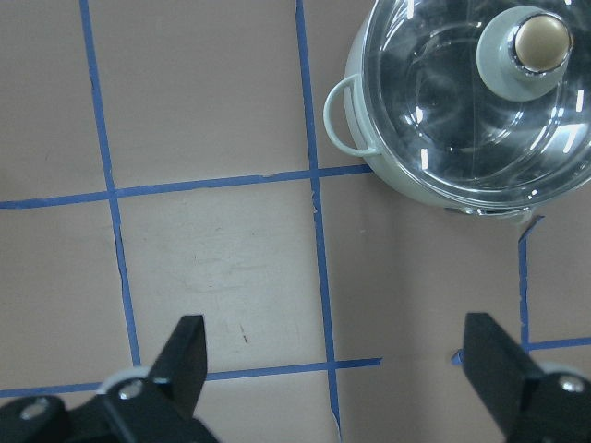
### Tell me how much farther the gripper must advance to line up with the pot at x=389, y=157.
About 21.5 cm

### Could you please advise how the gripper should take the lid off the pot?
Grip the round knob at the centre of the lid and lift it gently straight up.

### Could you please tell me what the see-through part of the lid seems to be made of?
It seems to be made of clear glass.

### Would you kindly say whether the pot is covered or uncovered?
Covered with its lid

